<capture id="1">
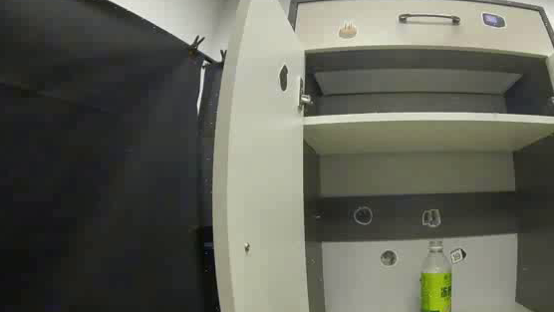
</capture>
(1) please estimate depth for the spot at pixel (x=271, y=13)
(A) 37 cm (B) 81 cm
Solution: A
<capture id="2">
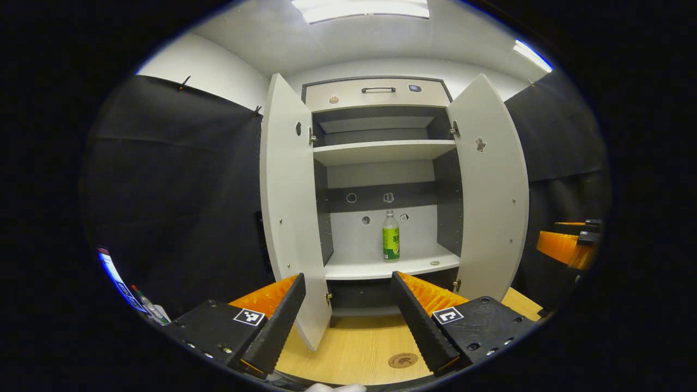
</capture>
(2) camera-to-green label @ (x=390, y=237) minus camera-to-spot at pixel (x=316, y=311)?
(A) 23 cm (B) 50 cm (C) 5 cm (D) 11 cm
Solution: A
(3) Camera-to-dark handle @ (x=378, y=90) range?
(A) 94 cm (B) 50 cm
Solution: B
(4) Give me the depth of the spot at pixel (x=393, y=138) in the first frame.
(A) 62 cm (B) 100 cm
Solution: A
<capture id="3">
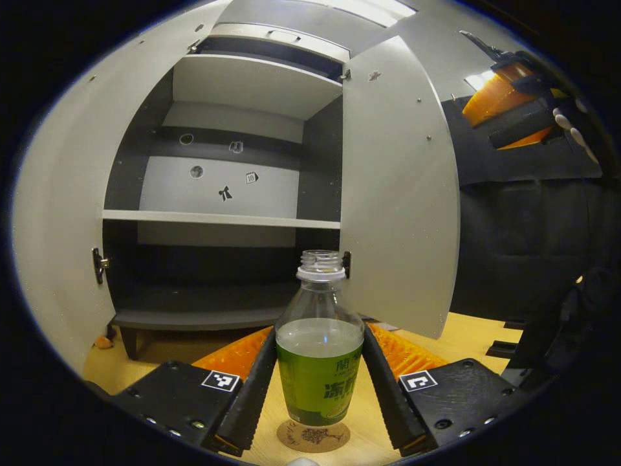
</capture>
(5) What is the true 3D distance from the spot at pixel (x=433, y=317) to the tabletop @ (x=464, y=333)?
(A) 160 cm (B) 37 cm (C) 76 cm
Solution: B
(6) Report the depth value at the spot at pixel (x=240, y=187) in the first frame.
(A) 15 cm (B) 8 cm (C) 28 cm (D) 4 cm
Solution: C
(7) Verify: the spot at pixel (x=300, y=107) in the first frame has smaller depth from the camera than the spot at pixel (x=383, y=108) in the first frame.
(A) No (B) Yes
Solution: B
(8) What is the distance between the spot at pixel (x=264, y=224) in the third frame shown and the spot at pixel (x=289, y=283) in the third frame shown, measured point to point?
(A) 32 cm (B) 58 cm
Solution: A
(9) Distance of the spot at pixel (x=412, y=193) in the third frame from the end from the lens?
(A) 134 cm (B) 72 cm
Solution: B
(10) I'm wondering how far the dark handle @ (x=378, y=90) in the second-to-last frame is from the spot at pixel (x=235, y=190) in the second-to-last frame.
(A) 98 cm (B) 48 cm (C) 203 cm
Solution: A
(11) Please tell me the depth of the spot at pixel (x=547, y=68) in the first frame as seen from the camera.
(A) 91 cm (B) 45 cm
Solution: B
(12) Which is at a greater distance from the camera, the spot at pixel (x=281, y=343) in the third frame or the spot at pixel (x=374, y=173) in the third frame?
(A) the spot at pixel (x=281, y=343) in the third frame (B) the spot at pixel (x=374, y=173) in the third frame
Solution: B
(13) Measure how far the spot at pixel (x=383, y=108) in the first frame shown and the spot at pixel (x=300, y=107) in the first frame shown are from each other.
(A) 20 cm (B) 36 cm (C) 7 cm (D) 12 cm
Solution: B
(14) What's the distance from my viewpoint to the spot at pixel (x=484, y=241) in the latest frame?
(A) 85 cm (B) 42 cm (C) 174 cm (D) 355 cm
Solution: A
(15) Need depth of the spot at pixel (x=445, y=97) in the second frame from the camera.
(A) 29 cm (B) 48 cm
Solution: B
